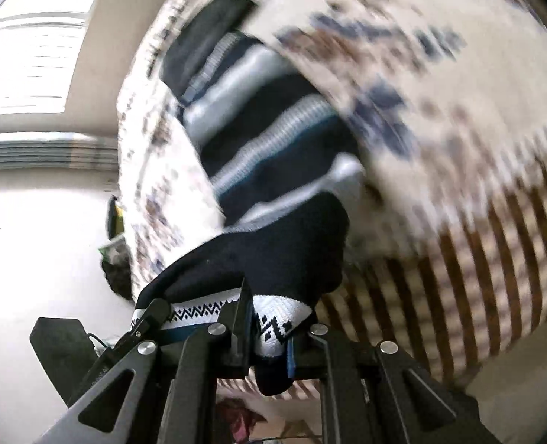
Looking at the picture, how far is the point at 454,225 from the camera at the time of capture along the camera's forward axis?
0.190m

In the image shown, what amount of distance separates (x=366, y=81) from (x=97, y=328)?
2.175 m

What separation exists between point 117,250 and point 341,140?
1.517m

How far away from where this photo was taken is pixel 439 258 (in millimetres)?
201

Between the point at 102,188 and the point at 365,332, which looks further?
the point at 102,188

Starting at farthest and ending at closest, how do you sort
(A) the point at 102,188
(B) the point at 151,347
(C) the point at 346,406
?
1. (A) the point at 102,188
2. (B) the point at 151,347
3. (C) the point at 346,406

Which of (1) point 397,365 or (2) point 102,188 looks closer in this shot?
(1) point 397,365

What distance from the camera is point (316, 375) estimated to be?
0.214 feet

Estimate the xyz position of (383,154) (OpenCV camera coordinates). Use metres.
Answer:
(0.129, -0.079, 0.241)

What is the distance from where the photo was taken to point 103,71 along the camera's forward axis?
1040 millimetres

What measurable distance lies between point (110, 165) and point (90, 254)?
0.834 m

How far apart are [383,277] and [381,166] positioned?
130 mm

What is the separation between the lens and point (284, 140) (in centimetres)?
30.6

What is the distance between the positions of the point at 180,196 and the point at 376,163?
428mm

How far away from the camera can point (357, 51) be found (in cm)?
24.7

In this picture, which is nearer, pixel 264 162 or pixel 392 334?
pixel 392 334

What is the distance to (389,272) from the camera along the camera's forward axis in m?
0.241

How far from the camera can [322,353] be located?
2.79 inches

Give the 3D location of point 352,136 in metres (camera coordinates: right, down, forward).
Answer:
(0.098, -0.106, 0.258)

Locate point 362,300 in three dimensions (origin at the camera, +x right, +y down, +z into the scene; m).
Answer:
(0.112, 0.098, 0.261)

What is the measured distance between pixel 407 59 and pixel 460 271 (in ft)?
0.866

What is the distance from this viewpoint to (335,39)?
0.264 meters

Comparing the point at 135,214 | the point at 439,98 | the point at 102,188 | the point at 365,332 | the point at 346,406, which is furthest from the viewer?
the point at 102,188
